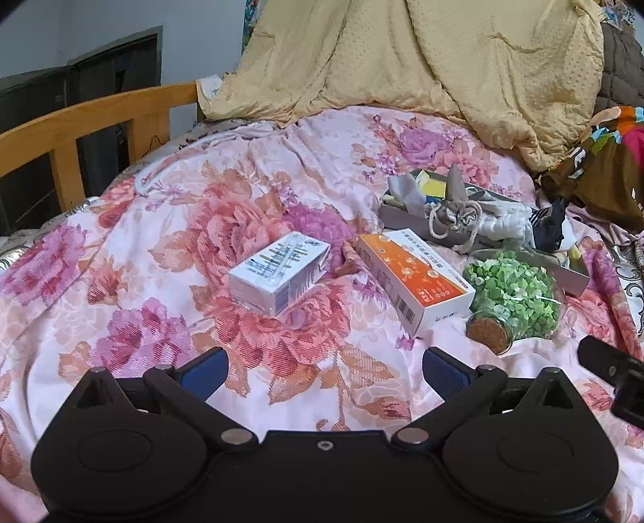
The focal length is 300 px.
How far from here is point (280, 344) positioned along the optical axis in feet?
0.745

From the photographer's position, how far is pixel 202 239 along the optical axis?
0.941 ft

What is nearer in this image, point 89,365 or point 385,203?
point 89,365

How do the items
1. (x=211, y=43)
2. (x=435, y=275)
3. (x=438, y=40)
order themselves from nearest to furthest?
1. (x=435, y=275)
2. (x=438, y=40)
3. (x=211, y=43)

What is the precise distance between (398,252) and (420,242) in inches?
1.77

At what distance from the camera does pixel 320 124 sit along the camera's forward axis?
0.679 m

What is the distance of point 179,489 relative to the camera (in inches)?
1.55

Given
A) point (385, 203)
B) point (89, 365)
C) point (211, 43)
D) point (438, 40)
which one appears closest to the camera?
point (89, 365)

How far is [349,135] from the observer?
2.135ft

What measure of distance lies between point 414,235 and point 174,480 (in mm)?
371

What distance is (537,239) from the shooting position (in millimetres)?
356

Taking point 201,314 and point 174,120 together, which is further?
point 174,120

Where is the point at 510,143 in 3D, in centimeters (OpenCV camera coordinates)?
(47.0, -34.0, 60.4)

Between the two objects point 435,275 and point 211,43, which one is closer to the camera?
point 435,275

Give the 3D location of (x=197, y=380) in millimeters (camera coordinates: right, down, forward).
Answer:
(-51, 41, 108)

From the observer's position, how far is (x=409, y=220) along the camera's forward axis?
1.452 ft

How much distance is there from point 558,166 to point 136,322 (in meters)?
0.846

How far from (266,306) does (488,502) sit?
9.80 inches

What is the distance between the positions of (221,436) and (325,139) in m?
0.684

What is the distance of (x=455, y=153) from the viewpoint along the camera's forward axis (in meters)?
0.644

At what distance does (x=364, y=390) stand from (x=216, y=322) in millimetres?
127

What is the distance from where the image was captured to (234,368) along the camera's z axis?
210mm

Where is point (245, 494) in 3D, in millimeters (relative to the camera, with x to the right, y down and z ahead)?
(-14, 39, 43)
